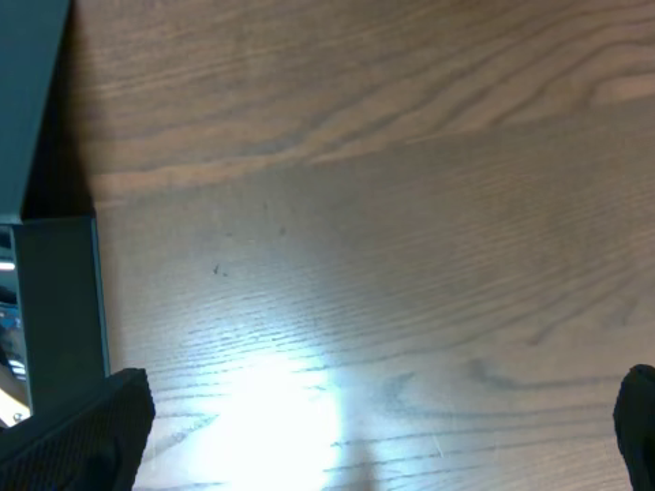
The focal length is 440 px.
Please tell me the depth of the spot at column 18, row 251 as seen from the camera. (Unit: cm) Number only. 27
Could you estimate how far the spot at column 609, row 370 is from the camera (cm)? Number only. 35
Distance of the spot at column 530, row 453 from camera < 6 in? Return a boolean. False
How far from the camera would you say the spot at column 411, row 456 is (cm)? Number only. 37
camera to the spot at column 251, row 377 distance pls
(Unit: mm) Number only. 362
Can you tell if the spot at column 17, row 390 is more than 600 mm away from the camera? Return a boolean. False
